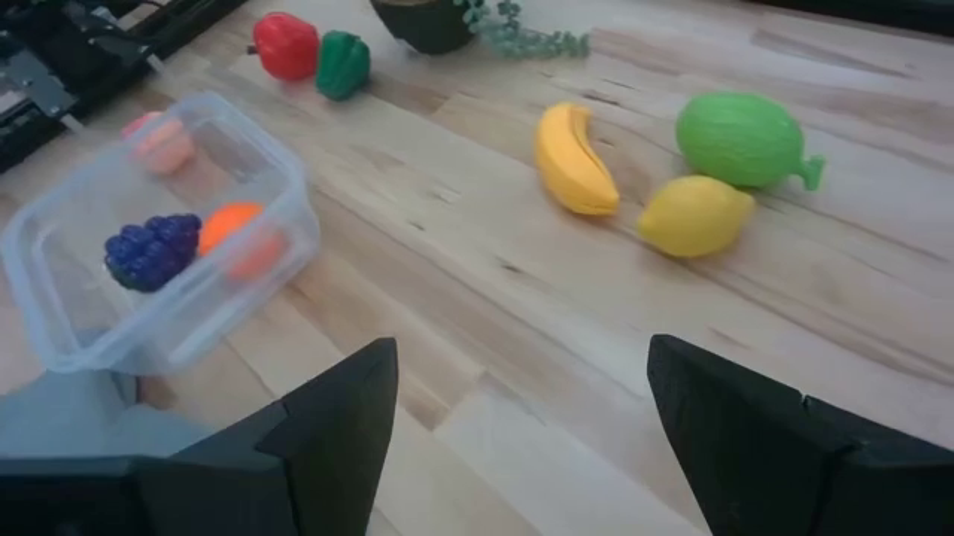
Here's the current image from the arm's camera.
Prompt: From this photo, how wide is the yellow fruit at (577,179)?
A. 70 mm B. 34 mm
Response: B. 34 mm

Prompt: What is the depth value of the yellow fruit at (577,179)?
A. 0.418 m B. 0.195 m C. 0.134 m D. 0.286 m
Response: D. 0.286 m

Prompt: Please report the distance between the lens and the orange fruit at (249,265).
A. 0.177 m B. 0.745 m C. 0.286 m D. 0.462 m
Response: C. 0.286 m

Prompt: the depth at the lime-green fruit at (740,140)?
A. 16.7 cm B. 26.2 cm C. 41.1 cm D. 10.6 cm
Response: B. 26.2 cm

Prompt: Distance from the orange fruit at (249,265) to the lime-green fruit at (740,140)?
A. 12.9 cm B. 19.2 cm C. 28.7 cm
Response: C. 28.7 cm

